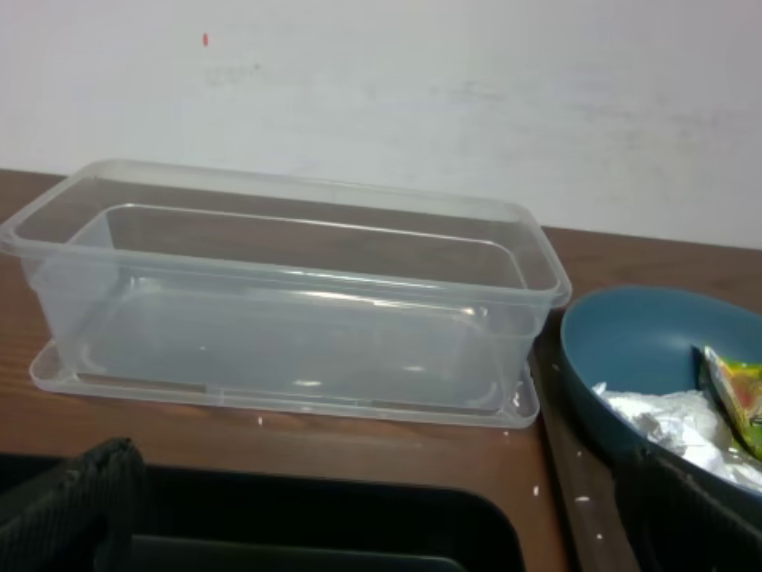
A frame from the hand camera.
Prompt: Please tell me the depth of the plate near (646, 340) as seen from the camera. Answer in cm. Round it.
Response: 41cm, roughly.

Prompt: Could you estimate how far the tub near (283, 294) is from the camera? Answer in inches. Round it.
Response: It's roughly 12in from the lens.

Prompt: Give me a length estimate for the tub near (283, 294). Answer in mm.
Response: 301mm, roughly.

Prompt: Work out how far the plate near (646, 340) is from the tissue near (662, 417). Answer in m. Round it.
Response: That's roughly 0.12m.

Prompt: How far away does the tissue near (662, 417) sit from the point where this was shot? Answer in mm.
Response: Approximately 305mm.

